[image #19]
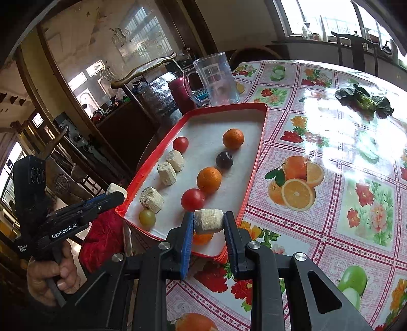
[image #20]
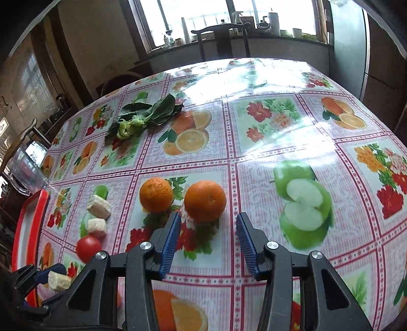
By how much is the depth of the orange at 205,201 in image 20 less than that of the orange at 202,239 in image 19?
3.9 centimetres.

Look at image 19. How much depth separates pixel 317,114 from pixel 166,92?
Approximately 45.4 centimetres.

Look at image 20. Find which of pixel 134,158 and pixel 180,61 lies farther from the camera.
Pixel 180,61.

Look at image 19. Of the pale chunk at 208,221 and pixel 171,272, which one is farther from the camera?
The pale chunk at 208,221.

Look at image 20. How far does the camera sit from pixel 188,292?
Approximately 9.9 centimetres.

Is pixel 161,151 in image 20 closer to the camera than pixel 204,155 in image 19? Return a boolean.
True

